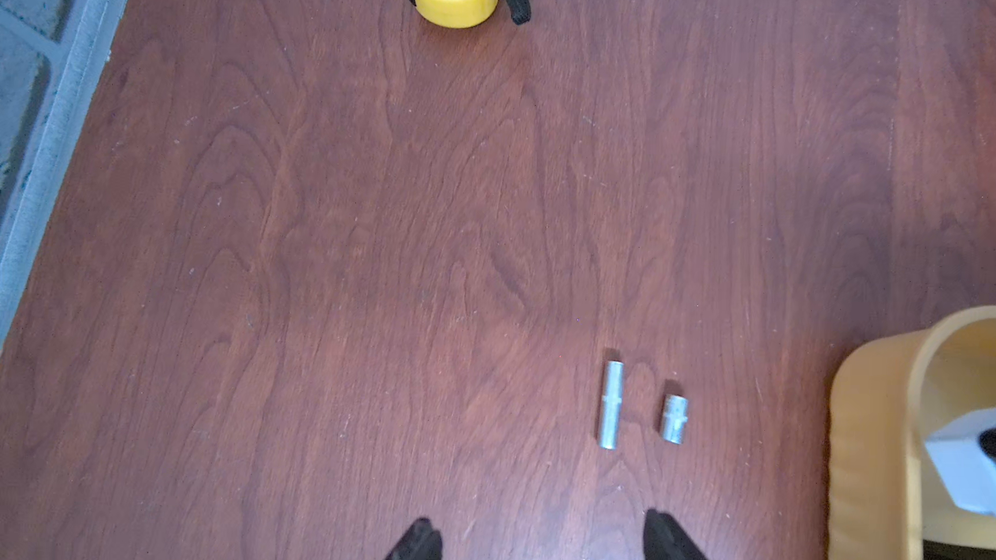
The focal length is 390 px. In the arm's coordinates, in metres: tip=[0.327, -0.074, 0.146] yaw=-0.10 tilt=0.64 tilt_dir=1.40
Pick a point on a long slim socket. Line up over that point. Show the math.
Long slim socket: at (614, 368)
Spot straight below the gripper: (536, 432)
Offset right in the picture ≈ 0.046 m
Offset up in the picture ≈ 0.036 m
Picture right, in the arm's axes = (cos(yaw), sin(yaw)) = (cos(-0.10), sin(-0.10)) = (0.995, -0.100)
Picture up, in the arm's axes = (-sin(yaw), cos(yaw)) = (0.100, 0.995)
Move = offset right × picture right + offset up × picture up = 0.046 × (0.995, -0.100) + 0.036 × (0.100, 0.995) = (0.049, 0.031) m
New position = tip + move = (0.327, -0.074) + (0.049, 0.031) = (0.376, -0.043) m
Distance to move = √(0.049² + 0.031²) = 0.058 m
Lined up already (within 0.02 m)? 0.058 ≥ 0.02, so no
